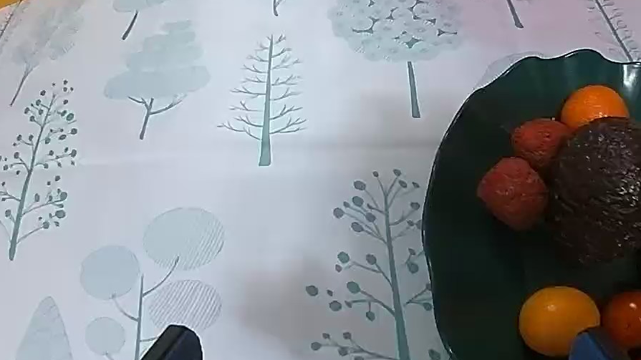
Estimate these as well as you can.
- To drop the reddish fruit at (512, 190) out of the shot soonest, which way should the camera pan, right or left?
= left
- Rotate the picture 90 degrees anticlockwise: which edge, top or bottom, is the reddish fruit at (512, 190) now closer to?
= top
